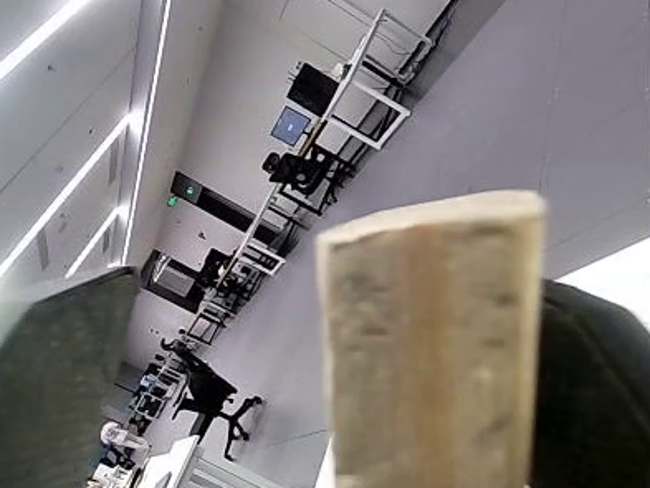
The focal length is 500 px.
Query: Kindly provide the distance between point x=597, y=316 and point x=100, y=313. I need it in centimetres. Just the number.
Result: 7.4
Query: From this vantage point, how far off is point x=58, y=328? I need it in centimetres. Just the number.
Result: 7.0
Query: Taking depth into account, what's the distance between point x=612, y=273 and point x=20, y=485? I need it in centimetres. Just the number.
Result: 45.0
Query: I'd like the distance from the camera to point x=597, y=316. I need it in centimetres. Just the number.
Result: 6.9
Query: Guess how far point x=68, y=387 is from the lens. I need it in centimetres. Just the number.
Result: 7.3
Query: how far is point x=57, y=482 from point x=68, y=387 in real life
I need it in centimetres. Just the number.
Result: 1.3
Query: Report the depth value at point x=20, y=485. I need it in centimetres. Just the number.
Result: 6.4
